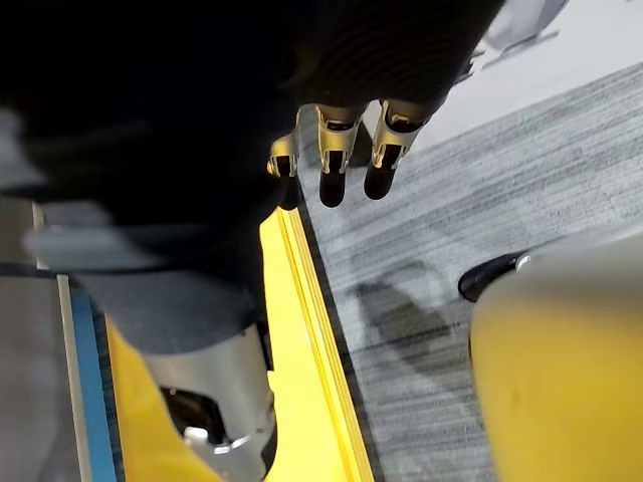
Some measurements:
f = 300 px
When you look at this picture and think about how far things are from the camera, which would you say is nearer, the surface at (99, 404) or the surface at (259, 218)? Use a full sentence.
Between the surface at (99, 404) and the surface at (259, 218), the one closer to the camera is the surface at (259, 218).
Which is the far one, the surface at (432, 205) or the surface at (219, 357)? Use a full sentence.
Between the surface at (432, 205) and the surface at (219, 357), the greater distance from the camera belongs to the surface at (432, 205).
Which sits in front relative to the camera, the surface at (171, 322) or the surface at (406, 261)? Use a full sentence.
Measured from the camera, the closer of the surface at (171, 322) and the surface at (406, 261) is the surface at (171, 322).
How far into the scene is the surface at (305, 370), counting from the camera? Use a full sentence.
The surface at (305, 370) has a depth from the camera of 413 millimetres.
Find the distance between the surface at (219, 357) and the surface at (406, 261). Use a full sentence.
The Euclidean distance from the surface at (219, 357) to the surface at (406, 261) measures 534 millimetres.
